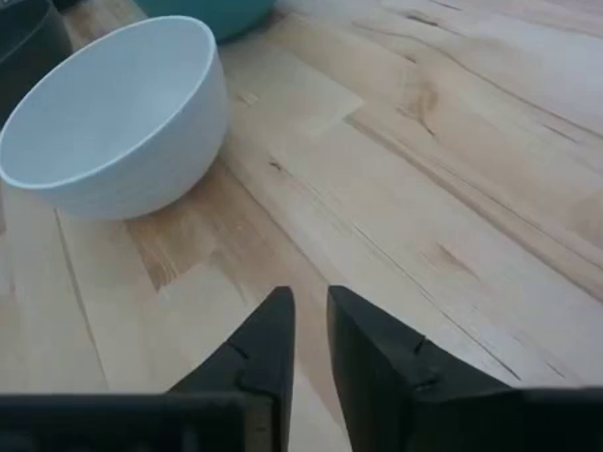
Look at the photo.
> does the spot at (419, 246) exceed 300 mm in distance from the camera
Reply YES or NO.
NO
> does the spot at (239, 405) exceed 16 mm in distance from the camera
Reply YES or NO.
YES
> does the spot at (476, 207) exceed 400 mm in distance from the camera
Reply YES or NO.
NO
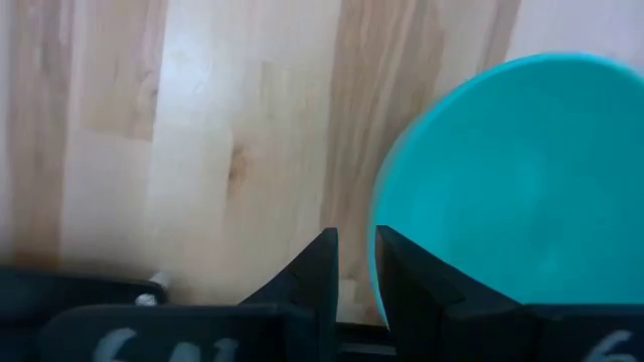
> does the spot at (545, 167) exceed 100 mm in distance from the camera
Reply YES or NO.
YES
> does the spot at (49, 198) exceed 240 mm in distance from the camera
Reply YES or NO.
NO
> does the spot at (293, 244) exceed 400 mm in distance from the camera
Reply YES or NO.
NO
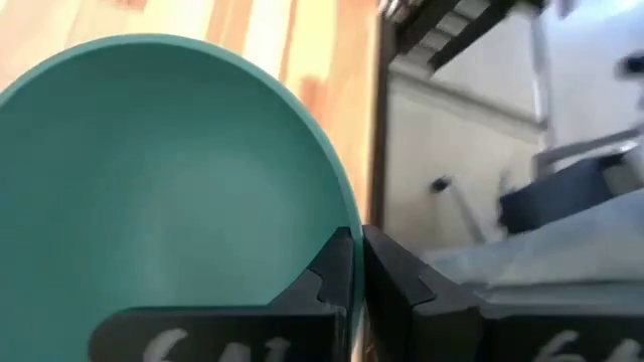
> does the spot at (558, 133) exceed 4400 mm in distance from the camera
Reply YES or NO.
NO
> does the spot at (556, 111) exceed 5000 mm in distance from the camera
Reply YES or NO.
NO
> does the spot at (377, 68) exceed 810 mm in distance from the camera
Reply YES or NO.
NO
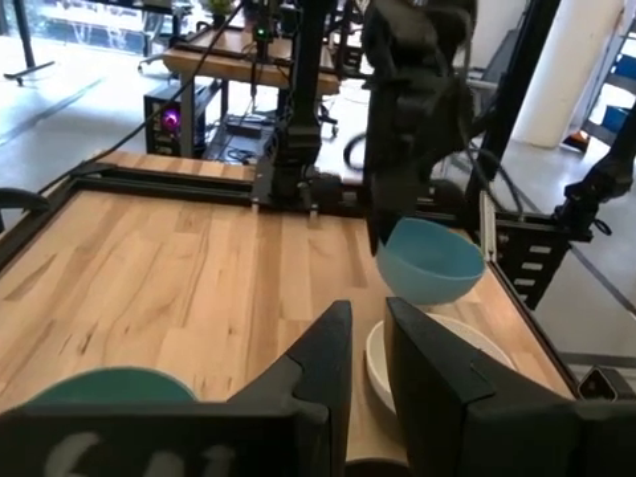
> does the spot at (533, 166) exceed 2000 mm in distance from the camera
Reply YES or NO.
YES
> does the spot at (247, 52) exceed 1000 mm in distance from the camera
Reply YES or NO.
YES
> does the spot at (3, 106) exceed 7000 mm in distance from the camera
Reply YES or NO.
NO
